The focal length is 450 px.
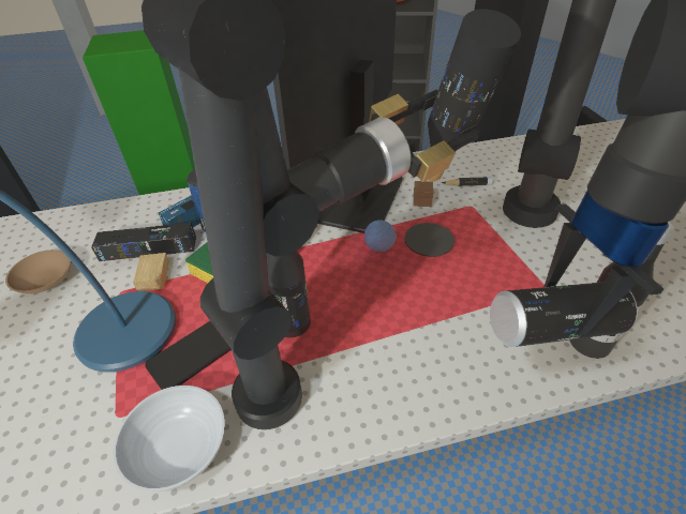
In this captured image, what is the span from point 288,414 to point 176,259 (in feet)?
1.319

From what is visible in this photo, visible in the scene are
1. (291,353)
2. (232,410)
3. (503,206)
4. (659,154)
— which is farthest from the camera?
(503,206)

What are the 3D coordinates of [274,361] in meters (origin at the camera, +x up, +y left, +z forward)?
(-0.127, 0.082, 0.545)

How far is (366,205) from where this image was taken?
93.2 cm

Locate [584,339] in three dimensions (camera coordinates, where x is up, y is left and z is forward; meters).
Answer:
(-0.121, -0.352, 0.655)

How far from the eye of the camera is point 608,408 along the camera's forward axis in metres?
1.374

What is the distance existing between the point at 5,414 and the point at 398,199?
0.757 metres

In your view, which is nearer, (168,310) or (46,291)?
(168,310)

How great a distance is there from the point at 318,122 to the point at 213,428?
0.456 m

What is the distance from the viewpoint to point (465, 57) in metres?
0.458

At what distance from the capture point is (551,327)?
409mm

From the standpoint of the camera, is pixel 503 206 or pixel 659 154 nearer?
pixel 659 154

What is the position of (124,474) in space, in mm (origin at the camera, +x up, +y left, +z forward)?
(-256, 256, 528)

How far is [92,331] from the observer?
70.3 centimetres

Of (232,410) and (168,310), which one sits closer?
(232,410)

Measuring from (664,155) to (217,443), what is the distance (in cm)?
55.1

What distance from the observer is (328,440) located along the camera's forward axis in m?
0.587

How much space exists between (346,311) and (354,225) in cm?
20.9

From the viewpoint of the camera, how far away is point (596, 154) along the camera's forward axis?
3.503 ft

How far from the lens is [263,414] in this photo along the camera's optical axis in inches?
22.74

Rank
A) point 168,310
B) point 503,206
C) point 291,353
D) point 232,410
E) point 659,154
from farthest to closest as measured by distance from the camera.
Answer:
point 503,206 > point 168,310 > point 291,353 > point 232,410 > point 659,154

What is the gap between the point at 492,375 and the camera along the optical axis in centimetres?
65.0

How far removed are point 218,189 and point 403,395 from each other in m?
0.408
